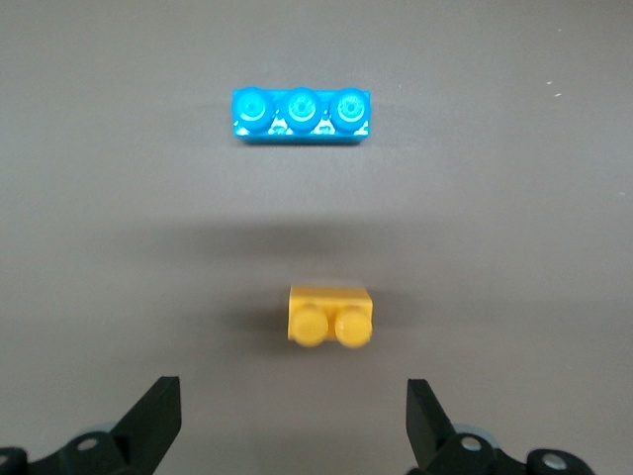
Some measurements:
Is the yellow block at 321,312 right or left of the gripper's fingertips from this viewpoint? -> right
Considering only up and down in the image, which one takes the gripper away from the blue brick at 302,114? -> down
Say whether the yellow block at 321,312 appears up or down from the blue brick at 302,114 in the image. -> down
